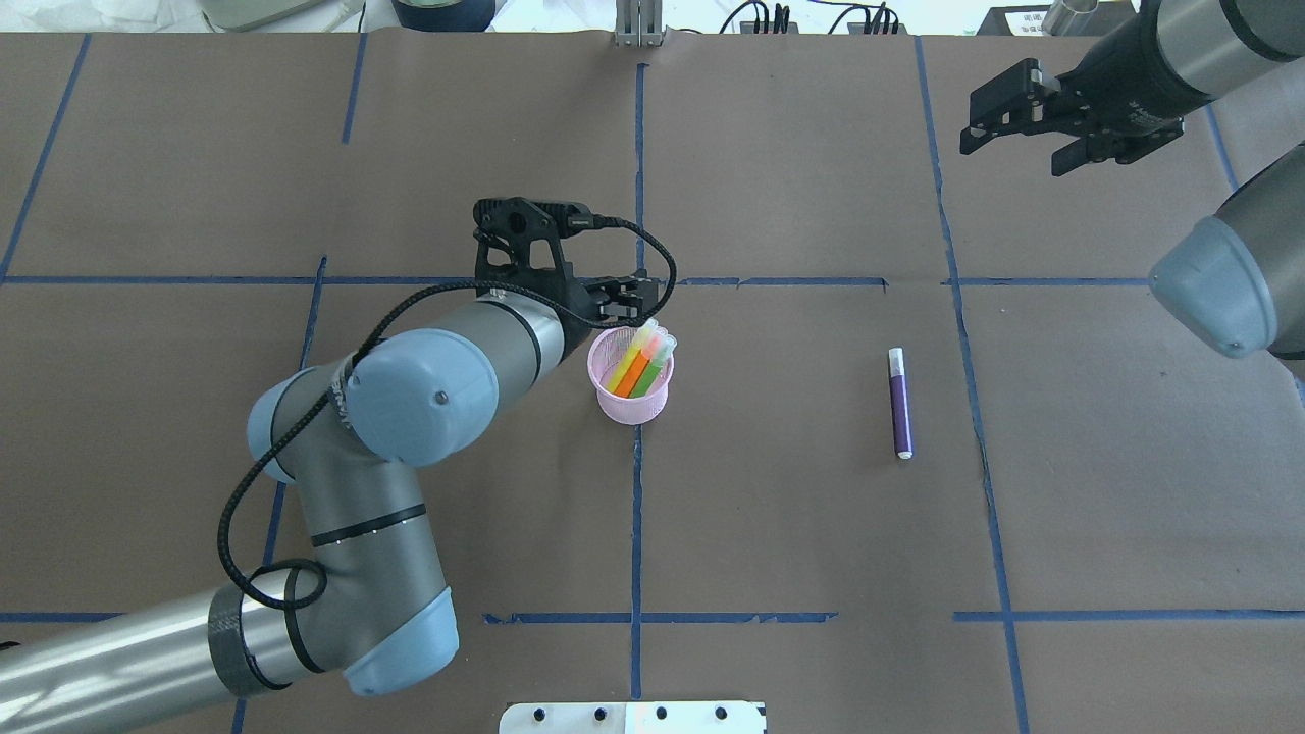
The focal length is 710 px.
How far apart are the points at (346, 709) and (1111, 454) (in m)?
0.881
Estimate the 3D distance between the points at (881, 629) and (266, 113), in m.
1.022
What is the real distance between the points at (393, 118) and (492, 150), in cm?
14.7
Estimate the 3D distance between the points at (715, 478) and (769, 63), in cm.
60.9
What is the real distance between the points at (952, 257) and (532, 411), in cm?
56.3
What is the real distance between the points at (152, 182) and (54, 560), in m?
0.482
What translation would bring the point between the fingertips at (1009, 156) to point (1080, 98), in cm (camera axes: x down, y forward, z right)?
-0.9, -11.0, -0.4
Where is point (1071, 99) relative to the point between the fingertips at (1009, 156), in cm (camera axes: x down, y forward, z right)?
-0.9, -11.0, -1.1
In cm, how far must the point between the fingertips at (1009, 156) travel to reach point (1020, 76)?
11.7
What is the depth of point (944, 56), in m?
1.030
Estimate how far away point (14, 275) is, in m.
0.893
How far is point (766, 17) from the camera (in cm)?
112.6
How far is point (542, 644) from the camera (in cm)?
74.4
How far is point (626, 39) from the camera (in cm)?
101.5
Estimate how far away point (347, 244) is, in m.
0.910
